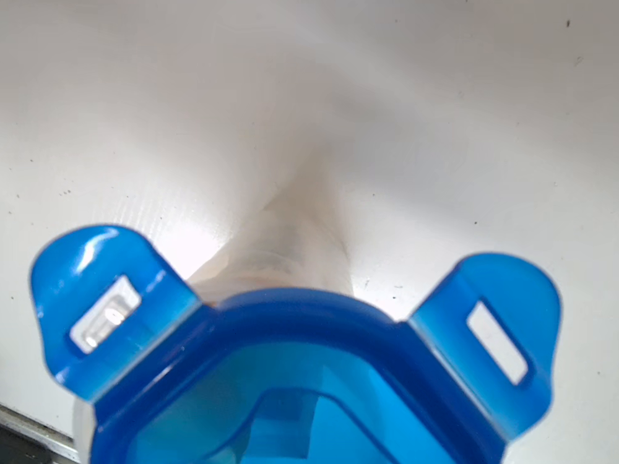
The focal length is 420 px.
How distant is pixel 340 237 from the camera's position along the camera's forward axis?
0.759 ft

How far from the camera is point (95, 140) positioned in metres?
0.224

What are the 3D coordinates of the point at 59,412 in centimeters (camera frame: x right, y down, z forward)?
(-16.5, 11.1, 25.6)

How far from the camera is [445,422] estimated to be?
3.08 inches

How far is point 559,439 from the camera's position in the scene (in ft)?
0.827

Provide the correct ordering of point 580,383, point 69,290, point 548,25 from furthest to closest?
1. point 580,383
2. point 548,25
3. point 69,290

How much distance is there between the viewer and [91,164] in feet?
0.743

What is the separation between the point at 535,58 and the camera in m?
0.215

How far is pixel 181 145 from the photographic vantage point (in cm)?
22.4

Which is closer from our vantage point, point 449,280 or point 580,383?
point 449,280

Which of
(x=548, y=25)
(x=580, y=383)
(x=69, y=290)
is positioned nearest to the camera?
(x=69, y=290)

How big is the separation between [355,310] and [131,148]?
188mm

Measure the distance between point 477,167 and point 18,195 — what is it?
253mm

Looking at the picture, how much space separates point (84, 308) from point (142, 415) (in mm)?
23

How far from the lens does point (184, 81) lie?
8.59 inches

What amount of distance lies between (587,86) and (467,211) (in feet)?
0.251

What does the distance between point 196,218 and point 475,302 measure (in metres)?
0.177

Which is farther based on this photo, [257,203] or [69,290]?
[257,203]

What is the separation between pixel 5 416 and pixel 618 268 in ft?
1.250

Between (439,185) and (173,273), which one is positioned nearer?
(173,273)

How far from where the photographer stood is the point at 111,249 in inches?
3.14

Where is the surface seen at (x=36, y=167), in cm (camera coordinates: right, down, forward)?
(-15.3, -3.3, 22.7)

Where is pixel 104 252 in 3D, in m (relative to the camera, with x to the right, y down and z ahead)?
(-0.040, 0.004, 0.080)
